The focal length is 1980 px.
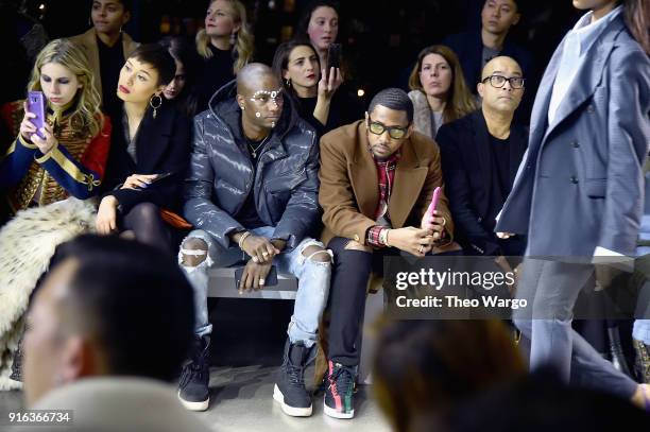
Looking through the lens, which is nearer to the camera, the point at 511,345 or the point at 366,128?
the point at 511,345

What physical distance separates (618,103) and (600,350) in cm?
195

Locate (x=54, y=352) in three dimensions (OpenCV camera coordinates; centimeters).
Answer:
(-38, 19, 275)

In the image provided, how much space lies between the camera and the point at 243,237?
7.64 metres

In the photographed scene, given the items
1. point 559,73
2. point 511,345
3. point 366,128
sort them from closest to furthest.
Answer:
1. point 511,345
2. point 559,73
3. point 366,128

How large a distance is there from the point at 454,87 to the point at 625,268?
1448mm

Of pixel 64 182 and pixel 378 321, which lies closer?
pixel 378 321

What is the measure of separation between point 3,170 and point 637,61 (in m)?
2.76

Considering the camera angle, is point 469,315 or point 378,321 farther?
point 469,315

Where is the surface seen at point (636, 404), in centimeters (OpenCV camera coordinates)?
(35, 21, 220)

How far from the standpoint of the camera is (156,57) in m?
8.05

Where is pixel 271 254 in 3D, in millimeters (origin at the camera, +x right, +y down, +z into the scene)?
(-204, 145, 7531)

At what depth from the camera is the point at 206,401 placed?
7.23m

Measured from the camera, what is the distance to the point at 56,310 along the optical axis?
278cm

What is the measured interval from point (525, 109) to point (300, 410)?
2.03 meters

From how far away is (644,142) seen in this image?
249 inches

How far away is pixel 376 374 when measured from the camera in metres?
2.54

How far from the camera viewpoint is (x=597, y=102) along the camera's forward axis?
633 centimetres

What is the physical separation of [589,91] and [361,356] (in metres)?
1.93

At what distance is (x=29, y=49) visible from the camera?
8297 mm

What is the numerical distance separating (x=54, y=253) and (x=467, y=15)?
9.87 ft

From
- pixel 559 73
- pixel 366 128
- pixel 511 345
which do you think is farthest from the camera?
pixel 366 128

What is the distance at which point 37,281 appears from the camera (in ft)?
23.7
